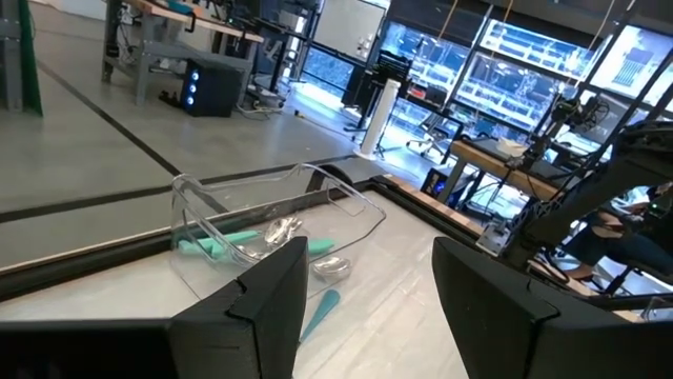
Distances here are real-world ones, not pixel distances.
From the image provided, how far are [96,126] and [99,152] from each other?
41.7cm

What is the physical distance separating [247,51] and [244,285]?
3983mm

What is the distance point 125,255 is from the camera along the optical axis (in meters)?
0.389

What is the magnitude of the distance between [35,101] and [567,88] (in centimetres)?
493.0

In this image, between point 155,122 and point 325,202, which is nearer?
point 325,202

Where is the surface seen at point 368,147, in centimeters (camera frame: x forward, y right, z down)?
(386.8, 32.5, -50.8)

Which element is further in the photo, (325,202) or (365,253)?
(325,202)

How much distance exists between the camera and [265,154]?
3055 mm

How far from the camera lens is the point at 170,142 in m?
2.617

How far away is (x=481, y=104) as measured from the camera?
4166mm

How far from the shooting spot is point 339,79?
4.928m

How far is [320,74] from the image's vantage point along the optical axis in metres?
5.063

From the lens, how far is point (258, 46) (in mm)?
3728

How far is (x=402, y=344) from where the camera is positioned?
428 mm

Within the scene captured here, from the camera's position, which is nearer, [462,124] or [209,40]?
[209,40]

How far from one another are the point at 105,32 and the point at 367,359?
158.06 inches

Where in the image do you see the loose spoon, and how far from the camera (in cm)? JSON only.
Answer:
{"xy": [321, 303], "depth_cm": 44.1}

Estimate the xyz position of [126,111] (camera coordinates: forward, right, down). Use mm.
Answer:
(2847, -1799, -689)
